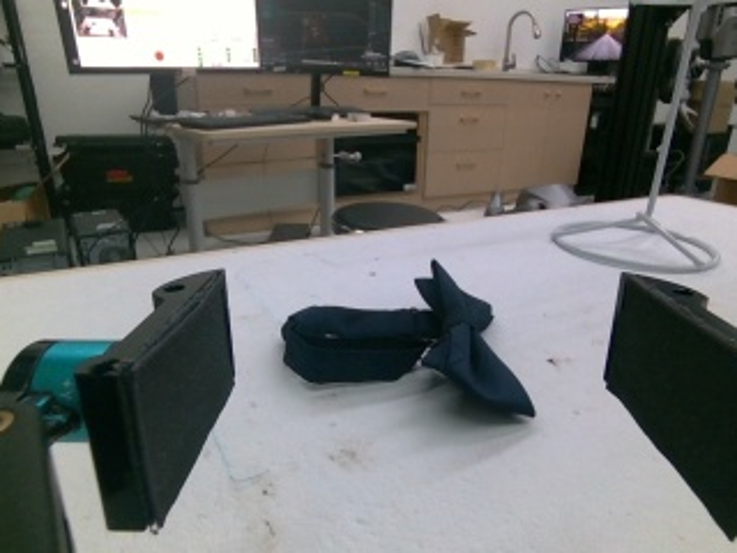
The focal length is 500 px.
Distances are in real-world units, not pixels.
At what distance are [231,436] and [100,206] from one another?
262.7 centimetres

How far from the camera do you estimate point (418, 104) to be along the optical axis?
2880 mm

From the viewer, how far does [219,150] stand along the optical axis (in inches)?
98.93

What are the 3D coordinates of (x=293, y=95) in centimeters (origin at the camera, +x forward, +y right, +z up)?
(253.7, -38.1, 92.3)

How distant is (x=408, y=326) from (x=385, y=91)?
269.0cm

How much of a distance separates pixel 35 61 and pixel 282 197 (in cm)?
165.3

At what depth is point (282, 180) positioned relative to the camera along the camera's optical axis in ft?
6.57

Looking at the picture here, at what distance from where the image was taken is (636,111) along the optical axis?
1470mm

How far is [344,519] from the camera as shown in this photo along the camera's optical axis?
0.16m

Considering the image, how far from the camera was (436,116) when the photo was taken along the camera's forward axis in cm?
296.2

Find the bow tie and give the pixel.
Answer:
[406, 339]

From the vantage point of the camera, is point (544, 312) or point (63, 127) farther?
point (63, 127)

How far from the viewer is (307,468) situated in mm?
184

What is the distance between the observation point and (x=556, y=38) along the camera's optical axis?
359.3 cm

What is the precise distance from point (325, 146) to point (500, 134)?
5.301 feet

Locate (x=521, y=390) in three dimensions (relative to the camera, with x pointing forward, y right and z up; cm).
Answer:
(21.5, 6.6, -4.9)

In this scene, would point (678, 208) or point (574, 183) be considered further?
point (574, 183)
